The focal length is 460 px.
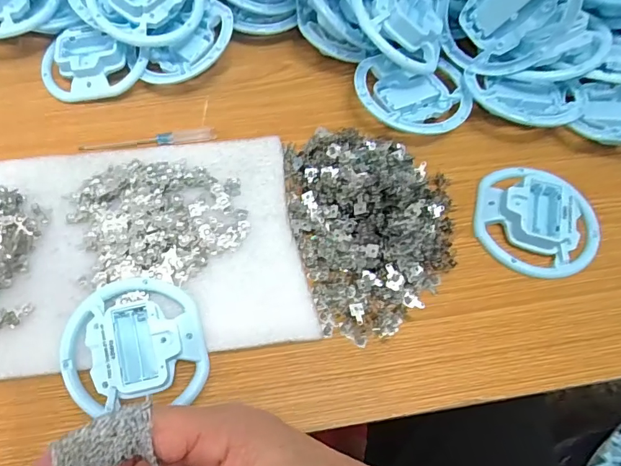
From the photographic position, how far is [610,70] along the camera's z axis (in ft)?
1.541

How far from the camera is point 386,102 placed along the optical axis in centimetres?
45.0

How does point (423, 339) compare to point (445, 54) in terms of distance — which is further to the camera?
point (445, 54)

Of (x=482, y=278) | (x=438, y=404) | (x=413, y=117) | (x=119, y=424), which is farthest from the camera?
(x=413, y=117)

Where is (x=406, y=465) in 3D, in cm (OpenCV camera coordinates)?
(8.7, 21.5, 42.3)

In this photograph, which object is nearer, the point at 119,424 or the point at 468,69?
the point at 119,424

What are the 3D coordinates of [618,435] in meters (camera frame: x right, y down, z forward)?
(0.503, 0.341, 0.821)

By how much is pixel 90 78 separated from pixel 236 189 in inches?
6.96

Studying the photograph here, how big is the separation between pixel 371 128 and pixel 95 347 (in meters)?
0.307

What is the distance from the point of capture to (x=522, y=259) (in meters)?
0.407

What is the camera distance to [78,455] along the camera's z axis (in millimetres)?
161

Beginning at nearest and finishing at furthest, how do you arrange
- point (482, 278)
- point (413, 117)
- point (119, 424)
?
point (119, 424), point (482, 278), point (413, 117)

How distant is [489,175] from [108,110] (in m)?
0.348

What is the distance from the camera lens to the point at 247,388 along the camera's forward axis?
31.4 centimetres

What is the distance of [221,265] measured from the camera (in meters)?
0.346

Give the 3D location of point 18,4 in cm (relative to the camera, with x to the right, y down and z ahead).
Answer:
(-27.1, -21.1, 41.6)

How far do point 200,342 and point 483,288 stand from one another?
0.746ft

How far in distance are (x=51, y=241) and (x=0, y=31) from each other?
22.1cm

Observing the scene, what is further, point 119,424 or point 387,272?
point 387,272

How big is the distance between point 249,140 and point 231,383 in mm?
211

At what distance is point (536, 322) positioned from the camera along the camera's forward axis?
0.384m

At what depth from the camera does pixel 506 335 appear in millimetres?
374

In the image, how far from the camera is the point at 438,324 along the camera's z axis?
0.368 m
